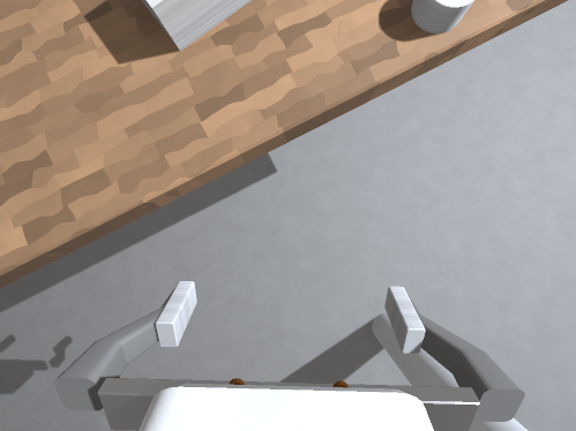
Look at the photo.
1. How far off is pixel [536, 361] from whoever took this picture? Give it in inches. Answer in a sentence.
Pixel [536, 361] appears at a camera distance of 36.4 inches.
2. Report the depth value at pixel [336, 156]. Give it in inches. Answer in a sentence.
Pixel [336, 156] appears at a camera distance of 39.4 inches.
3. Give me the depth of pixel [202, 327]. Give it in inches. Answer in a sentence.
The z-distance from the camera to pixel [202, 327] is 38.7 inches.
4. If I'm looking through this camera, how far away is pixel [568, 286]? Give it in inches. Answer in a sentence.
From the lens, pixel [568, 286] is about 36.8 inches away.
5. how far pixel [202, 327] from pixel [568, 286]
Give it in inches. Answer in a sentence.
The estimated distance from pixel [568, 286] to pixel [202, 327] is 46.2 inches.
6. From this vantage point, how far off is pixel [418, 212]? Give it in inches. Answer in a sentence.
In this image, the depth of pixel [418, 212] is roughly 38.4 inches.
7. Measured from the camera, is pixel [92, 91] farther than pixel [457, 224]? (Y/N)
N
